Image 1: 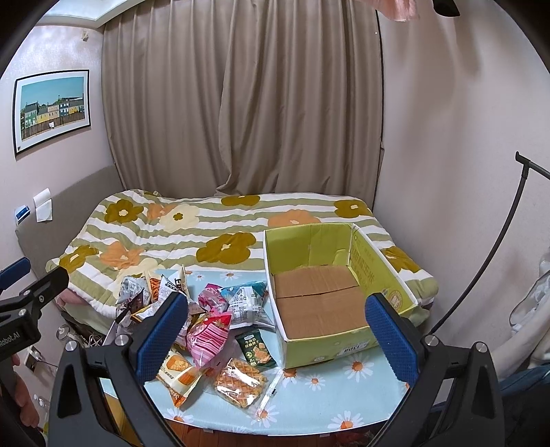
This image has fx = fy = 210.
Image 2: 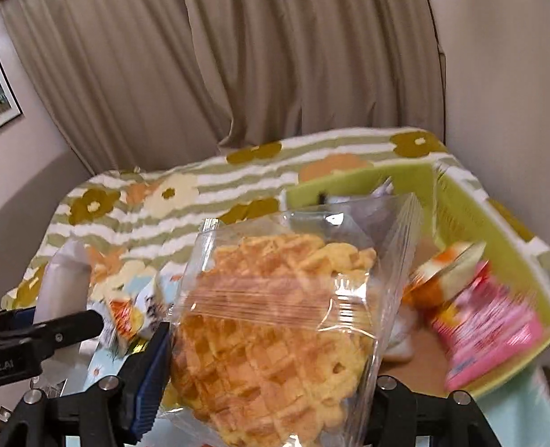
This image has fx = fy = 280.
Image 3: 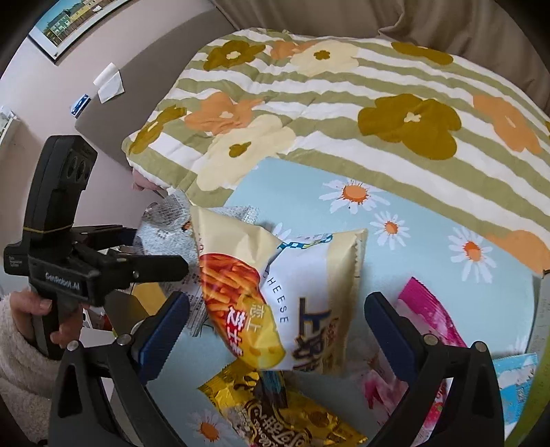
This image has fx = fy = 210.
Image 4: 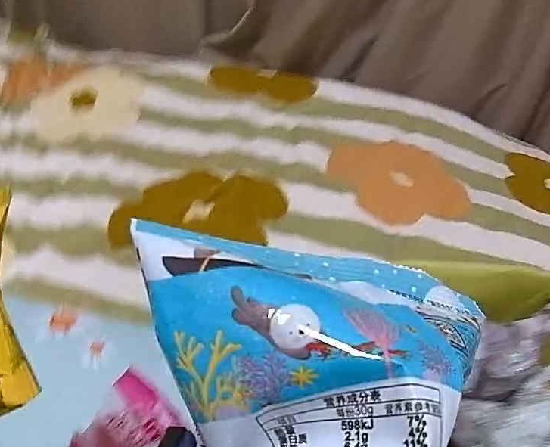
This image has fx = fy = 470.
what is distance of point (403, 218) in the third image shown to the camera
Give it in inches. 6.3 inches.
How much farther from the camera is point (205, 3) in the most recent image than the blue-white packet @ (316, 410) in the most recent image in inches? 46.1 inches.
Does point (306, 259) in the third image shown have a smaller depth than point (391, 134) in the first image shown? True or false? True.
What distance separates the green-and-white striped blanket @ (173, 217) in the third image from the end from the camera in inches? 40.3 inches.
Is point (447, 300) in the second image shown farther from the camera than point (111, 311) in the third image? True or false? False.
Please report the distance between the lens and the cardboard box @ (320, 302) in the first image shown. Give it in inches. 18.3 inches.
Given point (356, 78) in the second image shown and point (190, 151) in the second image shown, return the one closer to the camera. Point (356, 78) in the second image shown.
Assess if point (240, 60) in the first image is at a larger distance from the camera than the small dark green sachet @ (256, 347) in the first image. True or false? True.
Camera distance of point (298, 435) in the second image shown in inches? 2.6 inches.
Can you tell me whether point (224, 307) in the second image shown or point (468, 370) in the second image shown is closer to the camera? Point (224, 307) in the second image shown.
